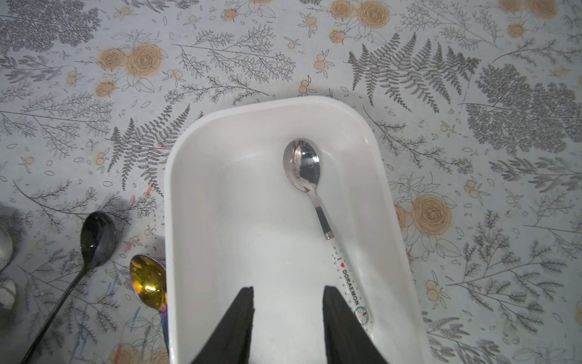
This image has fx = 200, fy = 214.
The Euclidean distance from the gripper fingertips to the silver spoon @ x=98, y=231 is 0.198 metres.
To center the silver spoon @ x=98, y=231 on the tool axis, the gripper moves 0.176 metres to the left and 0.034 metres down.
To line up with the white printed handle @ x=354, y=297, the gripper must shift right.
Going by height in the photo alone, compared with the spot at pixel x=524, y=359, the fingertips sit higher.
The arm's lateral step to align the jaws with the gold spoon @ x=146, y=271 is 0.127 metres to the left.
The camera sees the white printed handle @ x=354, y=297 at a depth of 0.183 metres.
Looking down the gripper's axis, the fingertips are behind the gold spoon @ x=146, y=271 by 0.065 metres.
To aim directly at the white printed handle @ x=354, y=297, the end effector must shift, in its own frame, down.
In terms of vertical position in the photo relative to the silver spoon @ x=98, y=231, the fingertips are further down.
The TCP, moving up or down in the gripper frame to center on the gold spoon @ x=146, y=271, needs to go 0.059 metres down.
